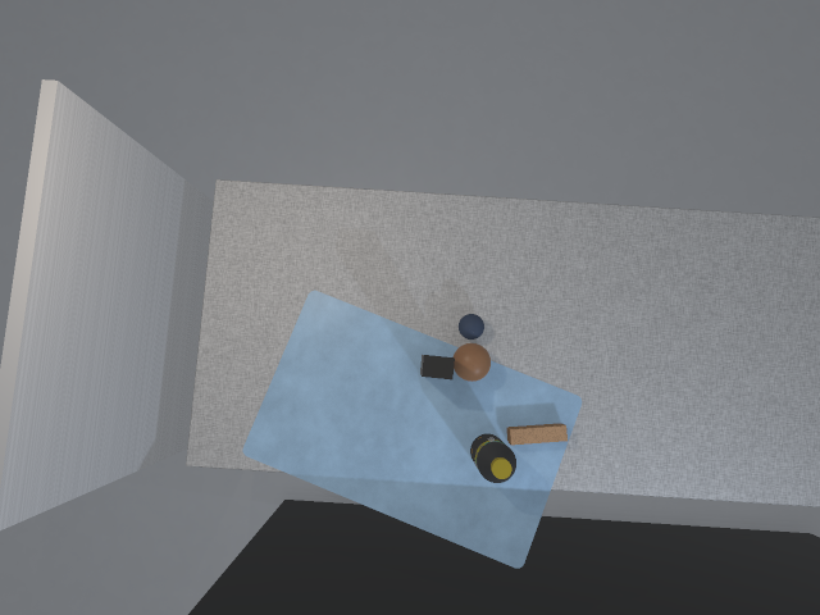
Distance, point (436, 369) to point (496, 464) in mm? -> 169
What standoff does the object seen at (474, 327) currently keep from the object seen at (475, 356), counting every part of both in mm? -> 7
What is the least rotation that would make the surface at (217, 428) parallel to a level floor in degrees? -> 0
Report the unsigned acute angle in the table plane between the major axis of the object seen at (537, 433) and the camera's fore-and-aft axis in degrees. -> 84
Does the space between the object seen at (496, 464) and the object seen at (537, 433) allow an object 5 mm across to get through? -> Yes.
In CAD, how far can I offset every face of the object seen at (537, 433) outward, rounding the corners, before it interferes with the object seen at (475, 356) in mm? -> 100
